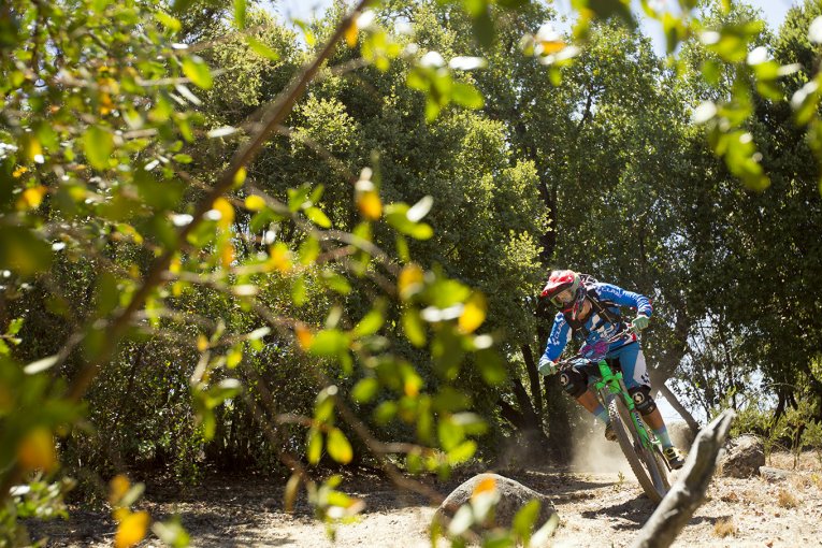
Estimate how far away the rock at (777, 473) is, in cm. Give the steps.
Endpoints: (759, 471), (790, 476)
Real size ≈ 18.8 cm
Size in pixels = √((790 − 759)² + (476 − 471)²) = 31 px
Focal length ≈ 3260 px
Depth = focal length × real size / size in pixels = 3260 × 18.8 / 31 = 1977.0 cm
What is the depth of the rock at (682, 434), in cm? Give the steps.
Endpoints: (672, 420), (685, 454)
Real size ≈ 28.6 cm
Size in pixels = √((685 − 672)² + (454 − 420)²) = 36 px
Depth = focal length × real size / size in pixels = 3260 × 28.6 / 36 = 2589.9 cm
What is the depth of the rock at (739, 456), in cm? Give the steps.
Endpoints: (719, 460), (765, 459)
Real size ≈ 27.9 cm
Size in pixels = √((765 − 719)² + (460 − 459)²) = 46 px
Depth = focal length × real size / size in pixels = 3260 × 27.9 / 46 = 1977.3 cm
